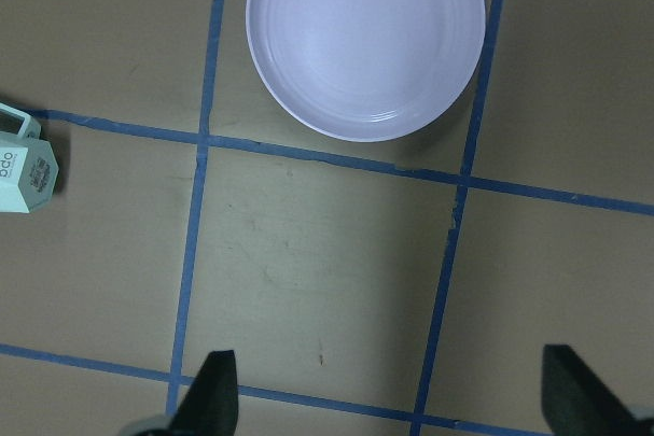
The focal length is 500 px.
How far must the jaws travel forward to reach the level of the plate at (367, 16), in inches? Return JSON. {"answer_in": 11.7}
